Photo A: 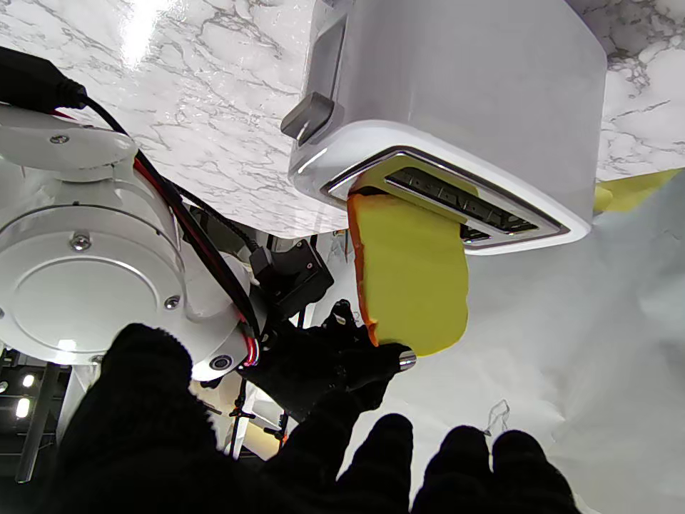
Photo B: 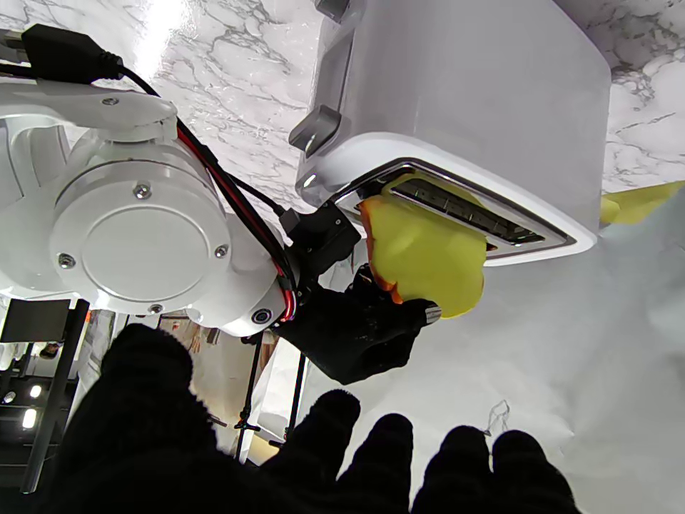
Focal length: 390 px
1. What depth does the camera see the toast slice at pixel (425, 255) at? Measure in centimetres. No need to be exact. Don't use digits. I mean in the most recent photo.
thirty-two centimetres
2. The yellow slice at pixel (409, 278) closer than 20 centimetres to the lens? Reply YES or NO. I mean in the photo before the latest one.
NO
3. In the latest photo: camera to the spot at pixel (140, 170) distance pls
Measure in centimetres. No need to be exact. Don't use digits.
seventeen centimetres
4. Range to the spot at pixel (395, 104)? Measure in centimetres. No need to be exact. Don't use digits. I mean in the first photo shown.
twenty centimetres
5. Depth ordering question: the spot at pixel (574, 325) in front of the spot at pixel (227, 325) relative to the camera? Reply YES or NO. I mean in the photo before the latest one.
NO
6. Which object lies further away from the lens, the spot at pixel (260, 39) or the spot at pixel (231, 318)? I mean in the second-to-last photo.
the spot at pixel (260, 39)
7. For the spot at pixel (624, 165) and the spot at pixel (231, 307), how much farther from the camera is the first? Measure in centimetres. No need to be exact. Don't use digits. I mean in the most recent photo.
twenty-three centimetres
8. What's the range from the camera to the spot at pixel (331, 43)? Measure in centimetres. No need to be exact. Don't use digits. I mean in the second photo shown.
twenty-eight centimetres
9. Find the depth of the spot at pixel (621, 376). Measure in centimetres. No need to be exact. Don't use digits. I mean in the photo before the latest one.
seventy centimetres
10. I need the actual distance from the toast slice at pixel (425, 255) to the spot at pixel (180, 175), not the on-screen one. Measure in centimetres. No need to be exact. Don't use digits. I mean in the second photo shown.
twenty centimetres
